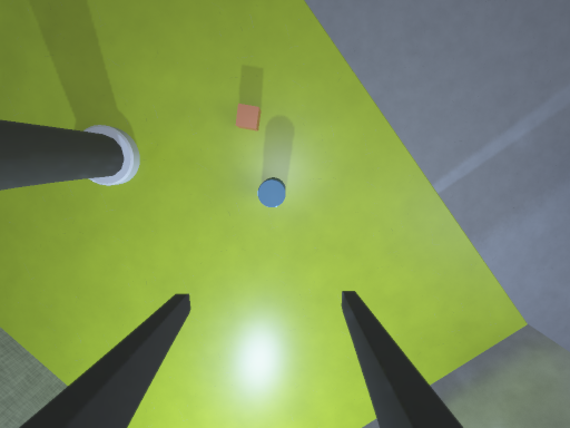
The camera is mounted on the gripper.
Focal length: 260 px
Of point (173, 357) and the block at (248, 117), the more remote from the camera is point (173, 357).
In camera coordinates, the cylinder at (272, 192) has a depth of 37 centimetres.
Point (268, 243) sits 44 centimetres from the camera.
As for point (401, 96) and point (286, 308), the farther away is point (401, 96).
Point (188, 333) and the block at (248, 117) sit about 39 centimetres from each other.
